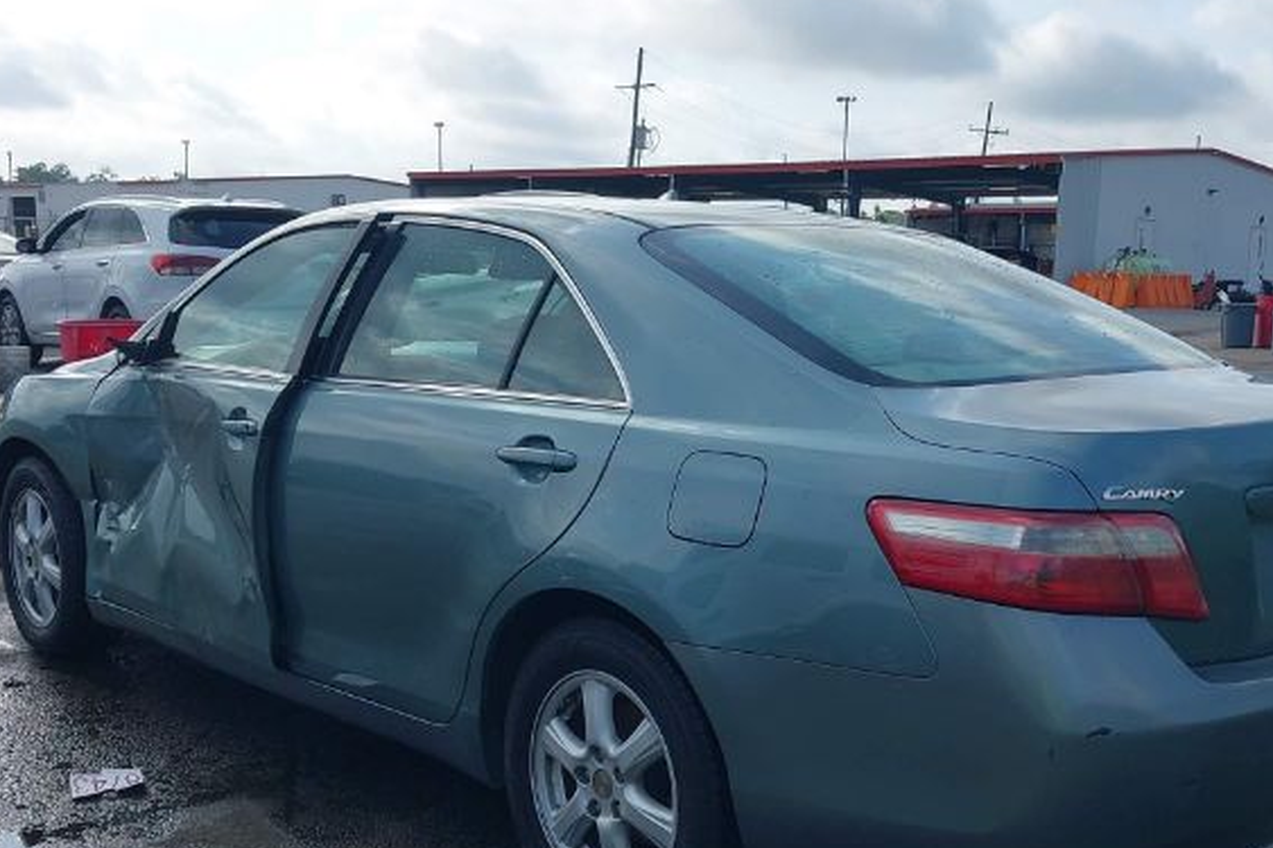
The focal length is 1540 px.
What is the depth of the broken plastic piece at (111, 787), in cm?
420.7
